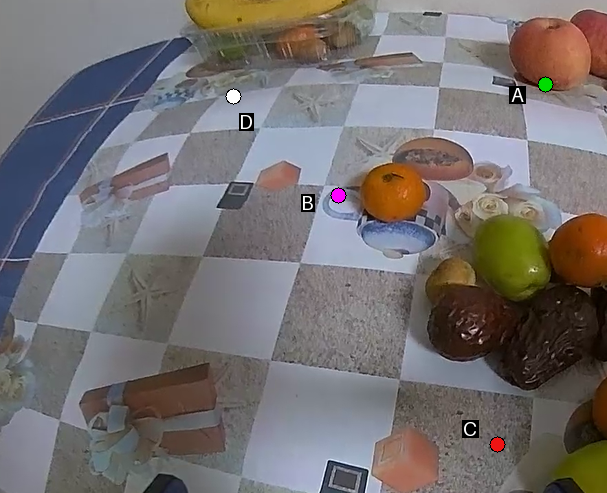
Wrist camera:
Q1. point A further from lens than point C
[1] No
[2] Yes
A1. [2] Yes

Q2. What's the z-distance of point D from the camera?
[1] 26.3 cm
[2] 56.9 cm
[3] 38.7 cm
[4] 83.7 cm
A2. [3] 38.7 cm

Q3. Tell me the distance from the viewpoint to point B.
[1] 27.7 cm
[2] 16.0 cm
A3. [1] 27.7 cm

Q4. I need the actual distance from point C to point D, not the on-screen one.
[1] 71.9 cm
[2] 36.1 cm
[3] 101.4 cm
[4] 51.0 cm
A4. [2] 36.1 cm

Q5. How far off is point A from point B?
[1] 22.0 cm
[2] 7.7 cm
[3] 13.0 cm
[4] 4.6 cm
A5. [1] 22.0 cm

